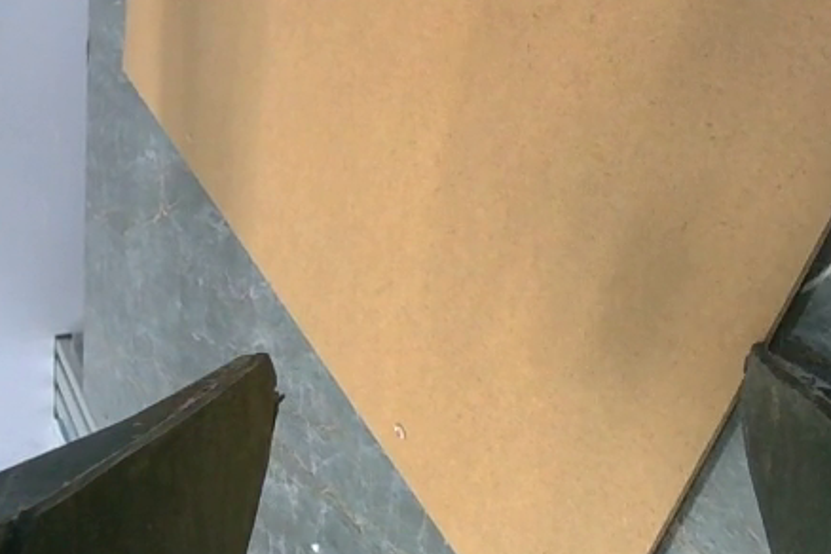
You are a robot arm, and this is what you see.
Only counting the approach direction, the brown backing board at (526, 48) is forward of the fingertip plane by 8cm.
